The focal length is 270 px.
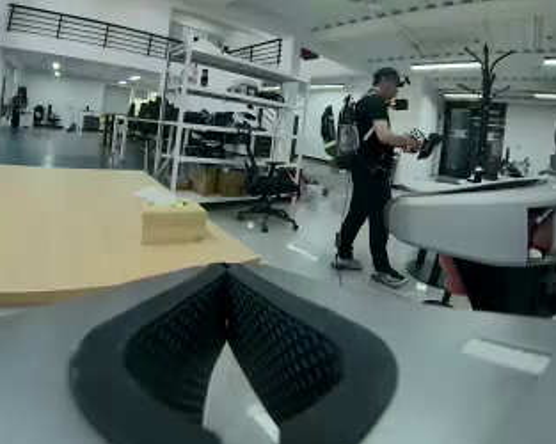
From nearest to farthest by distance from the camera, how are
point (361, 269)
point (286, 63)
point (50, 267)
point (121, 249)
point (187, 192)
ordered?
point (50, 267) → point (121, 249) → point (361, 269) → point (187, 192) → point (286, 63)

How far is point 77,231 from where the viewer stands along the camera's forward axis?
0.557m

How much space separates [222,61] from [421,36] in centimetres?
318.5

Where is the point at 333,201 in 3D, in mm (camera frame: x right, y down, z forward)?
(867, -303, 4314)

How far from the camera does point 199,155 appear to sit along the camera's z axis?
2.831 meters

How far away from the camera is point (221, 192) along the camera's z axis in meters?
3.061

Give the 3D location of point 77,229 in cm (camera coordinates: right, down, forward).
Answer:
(-48.4, 4.8, 56.4)

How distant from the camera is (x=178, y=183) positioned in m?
2.962

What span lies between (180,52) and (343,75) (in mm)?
3631

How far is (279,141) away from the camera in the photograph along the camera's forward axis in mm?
3868

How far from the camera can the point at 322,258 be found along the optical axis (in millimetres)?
2461

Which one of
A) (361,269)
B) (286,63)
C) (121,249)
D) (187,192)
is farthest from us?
(286,63)

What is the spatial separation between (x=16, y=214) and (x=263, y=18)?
3.892 metres

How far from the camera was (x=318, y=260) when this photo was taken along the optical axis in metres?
2.429

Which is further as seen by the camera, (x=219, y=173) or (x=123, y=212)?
(x=219, y=173)

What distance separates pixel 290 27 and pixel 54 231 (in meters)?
4.236

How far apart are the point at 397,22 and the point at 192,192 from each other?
350.3cm

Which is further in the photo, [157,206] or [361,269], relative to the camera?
[361,269]

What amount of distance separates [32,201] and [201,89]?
2.312 metres

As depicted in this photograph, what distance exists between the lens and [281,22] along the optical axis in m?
3.271

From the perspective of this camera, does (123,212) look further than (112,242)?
Yes

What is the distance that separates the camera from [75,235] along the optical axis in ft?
1.770

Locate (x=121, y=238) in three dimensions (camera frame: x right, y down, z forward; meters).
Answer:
(-0.365, 0.057, 0.587)
